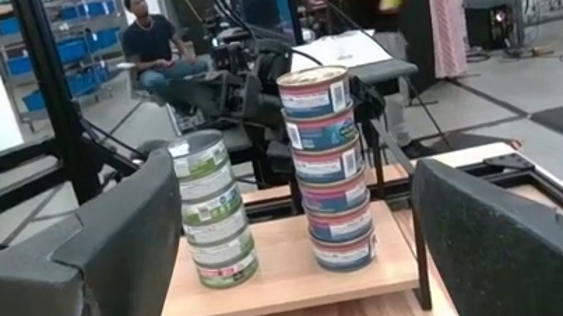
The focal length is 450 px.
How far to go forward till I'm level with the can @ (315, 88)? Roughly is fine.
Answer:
38cm.
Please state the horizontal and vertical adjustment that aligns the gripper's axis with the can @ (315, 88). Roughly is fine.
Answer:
Right 5cm and down 11cm.
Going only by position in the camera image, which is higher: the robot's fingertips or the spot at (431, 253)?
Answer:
The robot's fingertips.
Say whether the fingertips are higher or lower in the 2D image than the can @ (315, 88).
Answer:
Lower.
